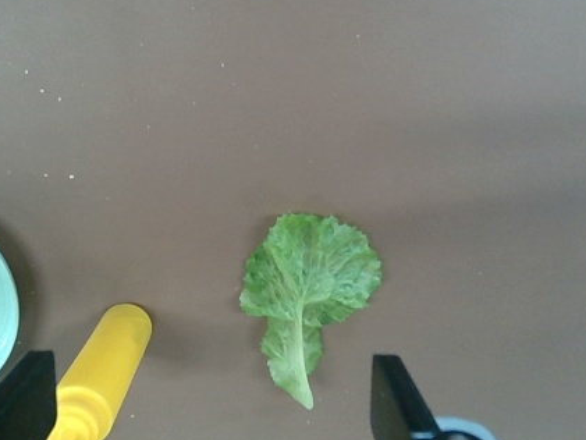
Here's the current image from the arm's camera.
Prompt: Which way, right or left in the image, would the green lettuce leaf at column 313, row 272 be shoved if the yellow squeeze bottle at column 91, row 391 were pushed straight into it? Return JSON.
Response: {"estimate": "right"}

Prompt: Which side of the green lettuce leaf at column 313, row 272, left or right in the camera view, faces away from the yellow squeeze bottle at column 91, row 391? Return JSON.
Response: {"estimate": "right"}

